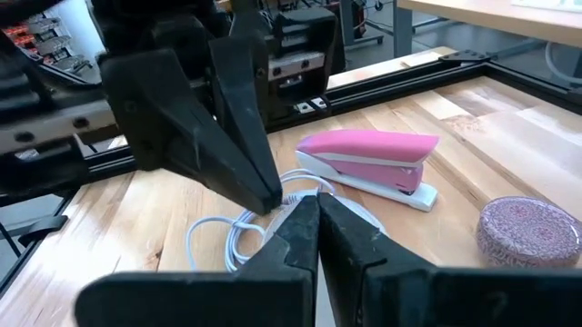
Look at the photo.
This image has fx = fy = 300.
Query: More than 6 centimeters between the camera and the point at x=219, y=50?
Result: Yes.
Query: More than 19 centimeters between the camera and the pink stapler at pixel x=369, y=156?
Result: Yes.
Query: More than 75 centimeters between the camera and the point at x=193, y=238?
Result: No.
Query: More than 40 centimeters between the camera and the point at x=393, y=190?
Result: No.
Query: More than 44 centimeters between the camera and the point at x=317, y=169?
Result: No.
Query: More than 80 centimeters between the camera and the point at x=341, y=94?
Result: No.
